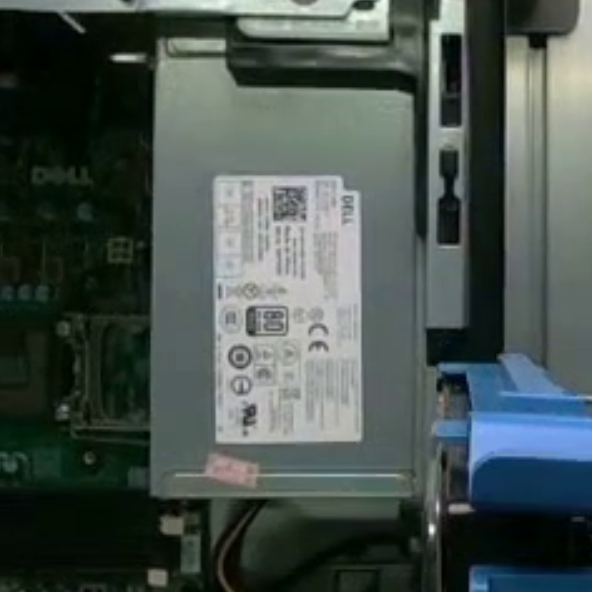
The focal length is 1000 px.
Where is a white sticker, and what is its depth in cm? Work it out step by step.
Location: (289, 307)
Opposite edges: (288, 176), (288, 442)
Apparent size = 442 - 176 = 266 px
Actual size ~ 7.8 cm
Depth = focal length * actual size / apparent size = 1000 * 7.8 / 266 = 29.3 cm
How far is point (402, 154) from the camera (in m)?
0.293
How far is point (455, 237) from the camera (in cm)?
28.4
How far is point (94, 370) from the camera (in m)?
0.424
